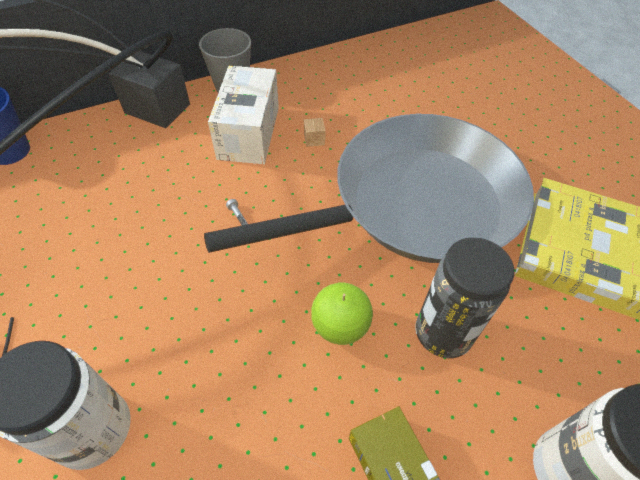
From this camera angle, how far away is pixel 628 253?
0.55 metres

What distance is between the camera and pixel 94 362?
49.7 cm

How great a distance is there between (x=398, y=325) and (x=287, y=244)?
0.17m

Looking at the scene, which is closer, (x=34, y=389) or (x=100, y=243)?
(x=34, y=389)

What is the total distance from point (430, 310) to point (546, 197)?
253mm

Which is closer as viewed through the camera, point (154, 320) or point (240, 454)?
point (240, 454)

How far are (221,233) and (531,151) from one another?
1.512ft

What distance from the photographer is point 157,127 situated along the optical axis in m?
0.70

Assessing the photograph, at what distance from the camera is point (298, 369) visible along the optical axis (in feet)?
1.63

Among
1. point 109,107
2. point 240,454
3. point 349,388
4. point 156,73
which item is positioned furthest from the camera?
point 109,107

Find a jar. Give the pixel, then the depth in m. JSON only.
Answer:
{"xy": [464, 296], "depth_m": 0.404}

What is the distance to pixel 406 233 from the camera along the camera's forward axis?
59.4 centimetres

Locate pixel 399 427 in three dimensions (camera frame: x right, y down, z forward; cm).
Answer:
(7.1, 16.8, 43.1)

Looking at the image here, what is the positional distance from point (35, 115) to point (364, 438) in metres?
0.43

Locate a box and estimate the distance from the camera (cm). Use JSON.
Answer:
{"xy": [244, 115], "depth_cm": 61.9}

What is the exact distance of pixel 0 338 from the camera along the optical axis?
0.51 metres

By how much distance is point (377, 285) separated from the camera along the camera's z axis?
556 millimetres

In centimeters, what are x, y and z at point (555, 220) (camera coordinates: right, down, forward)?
(28.2, -2.3, 57.5)

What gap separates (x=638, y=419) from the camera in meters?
0.33
